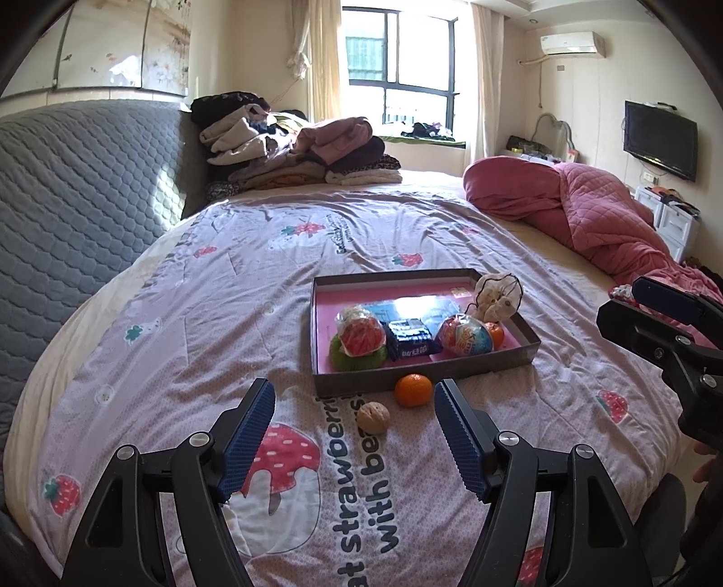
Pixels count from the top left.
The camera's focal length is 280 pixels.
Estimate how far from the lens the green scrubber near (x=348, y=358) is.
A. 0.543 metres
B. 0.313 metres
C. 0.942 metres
B
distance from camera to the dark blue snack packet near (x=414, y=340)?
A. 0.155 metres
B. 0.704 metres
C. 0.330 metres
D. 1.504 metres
C
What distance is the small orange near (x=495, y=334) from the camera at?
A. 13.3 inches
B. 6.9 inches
A
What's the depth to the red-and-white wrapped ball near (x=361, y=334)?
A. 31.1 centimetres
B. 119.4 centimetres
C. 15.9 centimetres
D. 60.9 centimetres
A
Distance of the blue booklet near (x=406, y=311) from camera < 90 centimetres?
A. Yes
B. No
A
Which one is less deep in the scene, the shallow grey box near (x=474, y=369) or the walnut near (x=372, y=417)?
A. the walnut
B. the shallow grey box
A
